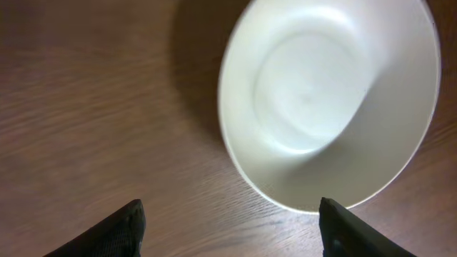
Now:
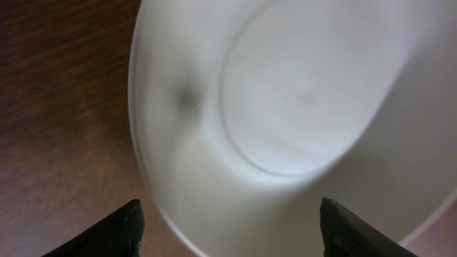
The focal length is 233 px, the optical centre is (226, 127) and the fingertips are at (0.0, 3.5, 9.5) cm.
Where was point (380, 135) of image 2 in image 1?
[358, 127]
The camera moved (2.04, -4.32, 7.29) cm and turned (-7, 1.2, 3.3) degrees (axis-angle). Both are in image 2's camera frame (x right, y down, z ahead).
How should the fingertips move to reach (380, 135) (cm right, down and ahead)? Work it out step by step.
Match in image 1: (358, 127)
Lens distortion: small
Without the rotation = (358, 127) rotated by (7, -1.2, -3.3) degrees = (352, 91)
Disparity in y = 91 − 135 = -44 px
Pixels from centre = 91 − 127 = -36 px
Depth = (focal length × move down − pixels from centre × move ahead) / disparity = (233 × (-4.32) − (-36) × 7.29) / (-44) = (-1006.56 − (-262.44)) / (-44) = -744.12 / (-44) = 16.9 cm
Right of the camera ≈ 11.3 cm
Down from the camera ≈ 0.6 cm
Offset = (right, down, depth) − fingertips = (11.3, 0.6, 16.9) − (0.0, 3.5, 9.5) = (11.3, -2.9, 7.4) cm
Between the fingers? no
